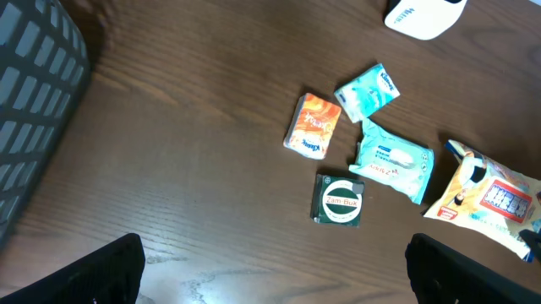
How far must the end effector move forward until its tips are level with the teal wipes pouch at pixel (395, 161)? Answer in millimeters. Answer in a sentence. Along the gripper's pointing direction, the teal wipes pouch at pixel (395, 161) lies ahead of the fingertips by 257 mm.
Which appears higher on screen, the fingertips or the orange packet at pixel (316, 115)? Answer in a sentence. The orange packet at pixel (316, 115) is higher in the camera image.
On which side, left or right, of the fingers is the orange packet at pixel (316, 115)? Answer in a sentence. Compared with the jaws, the orange packet at pixel (316, 115) is off to the right.
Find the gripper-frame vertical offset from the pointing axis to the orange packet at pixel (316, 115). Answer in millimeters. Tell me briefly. Shift 39 mm down.
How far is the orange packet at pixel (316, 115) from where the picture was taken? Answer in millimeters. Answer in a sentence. In camera coordinates, the orange packet at pixel (316, 115) has a depth of 351 mm.
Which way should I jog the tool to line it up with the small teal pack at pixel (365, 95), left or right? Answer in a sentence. To bring the tool in line with the small teal pack at pixel (365, 95), nudge it right.
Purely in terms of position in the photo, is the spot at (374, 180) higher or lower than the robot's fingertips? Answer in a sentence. In the photo, the spot at (374, 180) appears higher than the robot's fingertips.
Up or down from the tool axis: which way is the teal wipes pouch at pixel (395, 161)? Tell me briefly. It's down in the gripper's frame.
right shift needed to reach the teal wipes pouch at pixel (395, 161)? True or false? True
